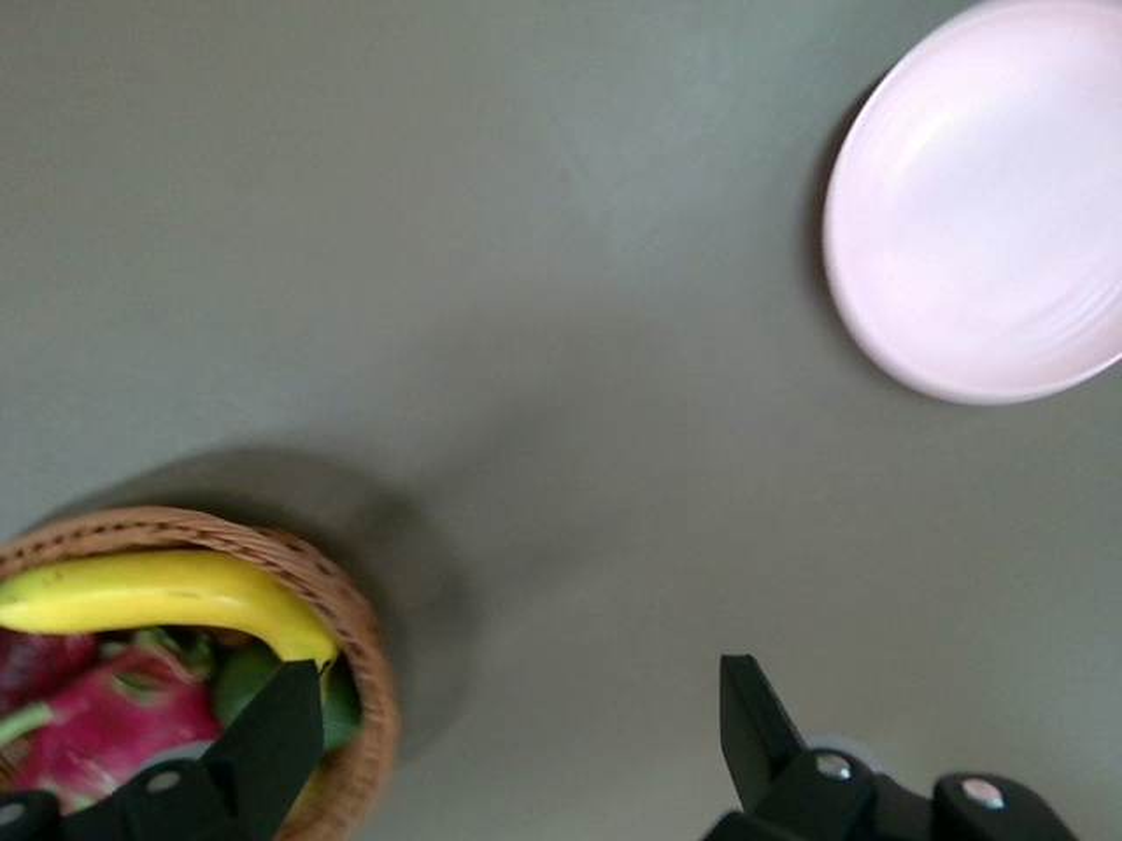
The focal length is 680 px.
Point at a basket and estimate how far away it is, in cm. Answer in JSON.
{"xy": [340, 796], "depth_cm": 40.2}
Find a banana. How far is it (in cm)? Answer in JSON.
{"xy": [169, 586], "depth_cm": 37.3}
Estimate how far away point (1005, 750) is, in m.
0.451
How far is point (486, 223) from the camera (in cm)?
37.8
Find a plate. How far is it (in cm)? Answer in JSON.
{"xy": [972, 223], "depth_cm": 36.1}
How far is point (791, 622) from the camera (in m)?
0.432
